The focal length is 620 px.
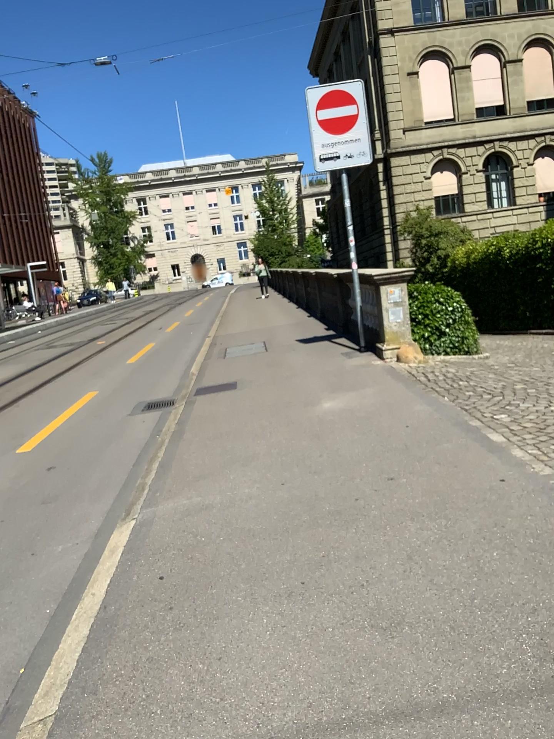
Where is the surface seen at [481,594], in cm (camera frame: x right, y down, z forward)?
(80, 89, 243)

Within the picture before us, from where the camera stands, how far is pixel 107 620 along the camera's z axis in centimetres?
270

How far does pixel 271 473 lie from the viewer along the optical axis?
4.12m

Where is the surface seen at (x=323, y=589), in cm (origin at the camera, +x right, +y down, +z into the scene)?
(19, 95, 265)

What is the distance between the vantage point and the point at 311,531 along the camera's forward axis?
3.23 m

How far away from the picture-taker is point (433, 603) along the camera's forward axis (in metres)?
2.42

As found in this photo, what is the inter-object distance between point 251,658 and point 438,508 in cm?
138

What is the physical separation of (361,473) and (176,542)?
1243 mm

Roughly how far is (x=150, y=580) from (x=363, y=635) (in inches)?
45.5

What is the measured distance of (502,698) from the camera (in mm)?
1885

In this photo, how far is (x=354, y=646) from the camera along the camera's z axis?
2234 millimetres

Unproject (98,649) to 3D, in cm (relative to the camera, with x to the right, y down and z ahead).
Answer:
(-73, 114, 250)

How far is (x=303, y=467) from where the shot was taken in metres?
4.15

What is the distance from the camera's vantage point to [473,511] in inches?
123

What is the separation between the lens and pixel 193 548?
323cm

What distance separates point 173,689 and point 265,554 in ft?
3.16
